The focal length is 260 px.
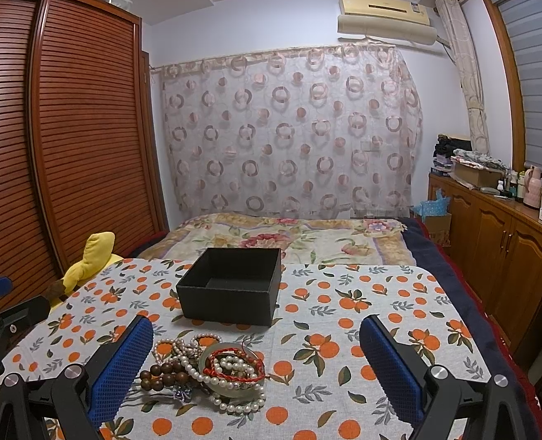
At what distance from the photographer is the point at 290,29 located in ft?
5.883

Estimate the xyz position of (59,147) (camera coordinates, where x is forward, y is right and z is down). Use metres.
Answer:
(0.704, -0.805, -0.313)

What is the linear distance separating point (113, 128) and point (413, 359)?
136.0 cm

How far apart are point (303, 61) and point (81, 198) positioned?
1.941 meters

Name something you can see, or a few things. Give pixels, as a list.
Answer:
- red cord bracelet [237, 367]

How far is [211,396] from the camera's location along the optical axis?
204mm

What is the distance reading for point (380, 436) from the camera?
0.489ft

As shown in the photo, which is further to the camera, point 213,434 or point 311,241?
point 311,241

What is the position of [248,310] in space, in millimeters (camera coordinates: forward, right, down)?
(310, -28, 115)

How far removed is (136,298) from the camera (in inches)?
15.11

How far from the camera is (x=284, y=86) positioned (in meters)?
1.965

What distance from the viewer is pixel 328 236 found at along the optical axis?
131.0 cm

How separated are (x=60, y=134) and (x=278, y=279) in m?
0.988

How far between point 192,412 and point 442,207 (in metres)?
2.021

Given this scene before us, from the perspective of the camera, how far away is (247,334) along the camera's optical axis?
30.2cm

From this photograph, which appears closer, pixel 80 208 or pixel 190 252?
pixel 80 208

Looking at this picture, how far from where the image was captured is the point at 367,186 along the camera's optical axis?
2.103 meters

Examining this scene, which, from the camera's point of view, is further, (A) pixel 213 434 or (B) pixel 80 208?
(B) pixel 80 208
